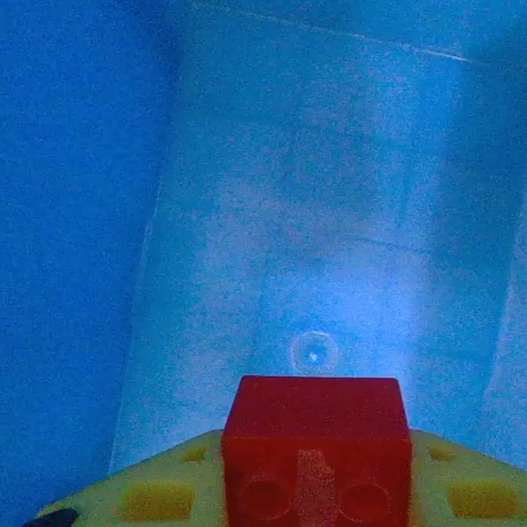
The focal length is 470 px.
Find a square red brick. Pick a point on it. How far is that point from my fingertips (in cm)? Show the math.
Where the fingertips would meet: at (319, 458), depth ~ 9.3 cm
Square red brick: at (313, 441), depth ~ 7.4 cm
Forward = object depth - fingertip depth = 7.4 - 9.3 = -1.9 cm
Right of the fingertips ~ -0.1 cm
Down from the fingertips ~ -1.0 cm
Straight-line distance = sqrt(forward**2 + right**2 + down**2) = sqrt((-1.9)**2 + (-0.1)**2 + (-1.0)**2) = 2.1 cm
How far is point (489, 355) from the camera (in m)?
0.165
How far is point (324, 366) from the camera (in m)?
0.161
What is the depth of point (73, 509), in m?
0.063
